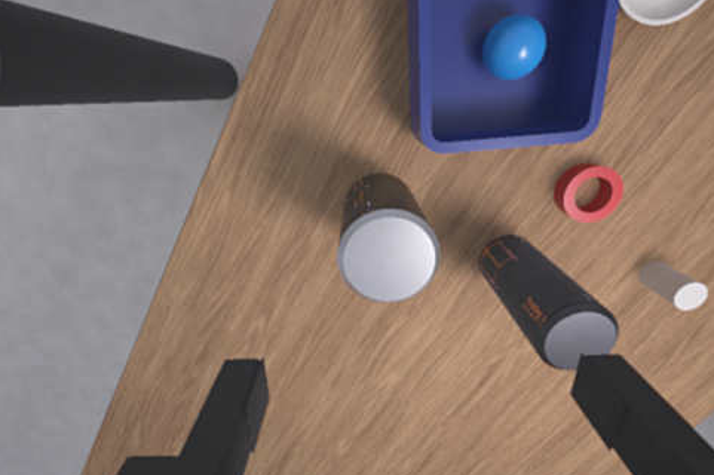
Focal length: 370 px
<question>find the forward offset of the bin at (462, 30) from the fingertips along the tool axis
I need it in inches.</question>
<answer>9.1 in</answer>
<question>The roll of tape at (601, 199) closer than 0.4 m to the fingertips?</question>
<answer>yes</answer>
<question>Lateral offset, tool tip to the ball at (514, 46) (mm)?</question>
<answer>right by 86 mm</answer>
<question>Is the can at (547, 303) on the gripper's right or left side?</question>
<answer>right</answer>
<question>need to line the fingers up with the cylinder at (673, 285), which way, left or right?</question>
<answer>right</answer>
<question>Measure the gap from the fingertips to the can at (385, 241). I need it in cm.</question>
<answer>11.1 cm</answer>
